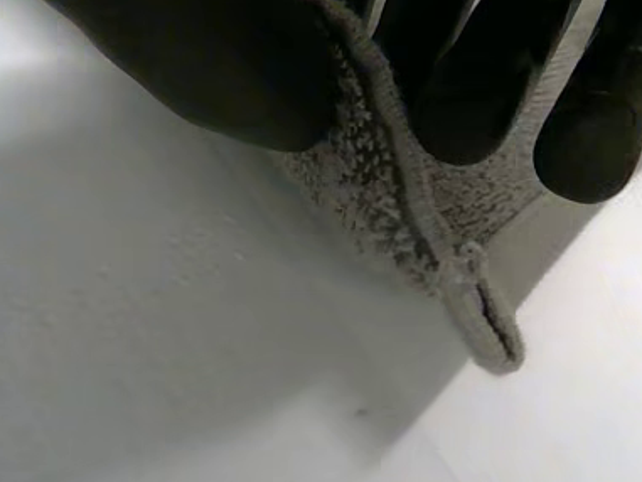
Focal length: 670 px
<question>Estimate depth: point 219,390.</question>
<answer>Somewhere near 12 cm.</answer>
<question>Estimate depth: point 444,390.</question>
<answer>Somewhere near 15 cm.</answer>
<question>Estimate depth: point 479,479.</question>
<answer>Somewhere near 14 cm.</answer>
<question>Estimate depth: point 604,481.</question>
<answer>Somewhere near 16 cm.</answer>
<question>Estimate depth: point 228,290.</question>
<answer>Somewhere near 13 cm.</answer>
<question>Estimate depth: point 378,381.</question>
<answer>Somewhere near 14 cm.</answer>
